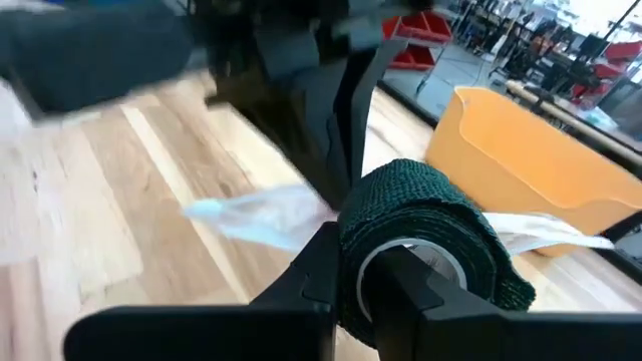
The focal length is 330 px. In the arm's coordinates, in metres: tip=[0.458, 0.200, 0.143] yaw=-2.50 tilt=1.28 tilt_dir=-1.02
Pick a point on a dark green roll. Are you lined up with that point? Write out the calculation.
Dark green roll: at (404, 202)
Spot straight below the gripper: (353, 238)
Gap right in the image ≈ 0.004 m
Gap up in the image ≈ -0.009 m (measured parallel to the ground, though from here the point appears above the landing spot)
Image right, in the arm's axes = (cos(yaw), sin(yaw)) = (cos(-2.50), sin(-2.50)) = (-0.801, -0.598)
Image up, in the arm's axes = (-sin(yaw), cos(yaw)) = (0.598, -0.801)
Move = gap right × image right + gap up × image up = 0.004 × (-0.801, -0.598) + (-0.009) × (0.598, -0.801) = (-0.009, 0.005) m
New position = tip + move = (0.458, 0.200) + (-0.009, 0.005) = (0.449, 0.205) m
Length of the move = √((-0.009)² + 0.005²) = 0.010 m
Lined up (within 0.02 m)? 0.010 < 0.02, so yes
